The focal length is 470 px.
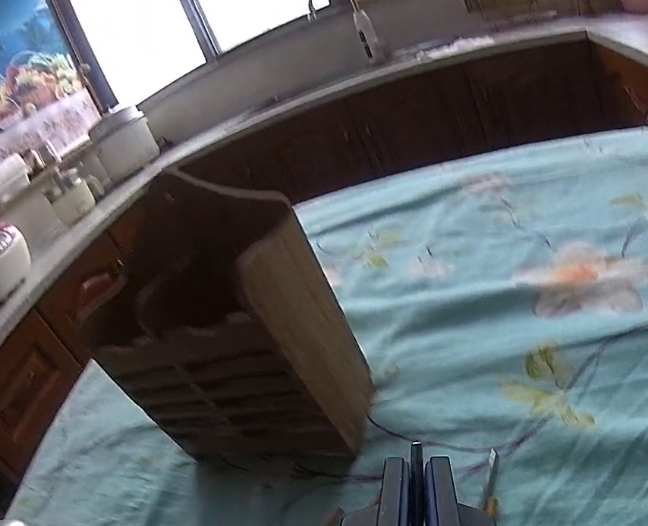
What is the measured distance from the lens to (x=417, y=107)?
1277 mm

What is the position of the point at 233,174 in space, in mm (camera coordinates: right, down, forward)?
(-307, -300, 1533)

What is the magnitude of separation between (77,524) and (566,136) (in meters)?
1.39

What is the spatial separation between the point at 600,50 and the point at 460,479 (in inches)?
45.44

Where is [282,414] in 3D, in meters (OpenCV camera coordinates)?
(-0.025, 0.083, 0.253)

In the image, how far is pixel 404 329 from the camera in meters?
0.33

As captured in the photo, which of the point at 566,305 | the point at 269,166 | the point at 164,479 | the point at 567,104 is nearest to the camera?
the point at 566,305

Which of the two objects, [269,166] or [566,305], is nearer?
[566,305]

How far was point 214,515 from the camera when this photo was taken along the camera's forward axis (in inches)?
10.44

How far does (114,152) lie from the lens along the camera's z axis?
1852 mm

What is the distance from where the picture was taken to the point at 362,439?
268mm

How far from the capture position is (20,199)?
1546 mm

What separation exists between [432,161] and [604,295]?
3.737 feet

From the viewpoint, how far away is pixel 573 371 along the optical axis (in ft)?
0.77

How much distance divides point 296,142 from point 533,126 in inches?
27.71

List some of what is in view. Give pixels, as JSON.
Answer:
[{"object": "thin metal chopstick", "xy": [416, 464]}]

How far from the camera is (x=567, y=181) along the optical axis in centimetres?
42.4

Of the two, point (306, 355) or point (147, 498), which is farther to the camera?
point (147, 498)
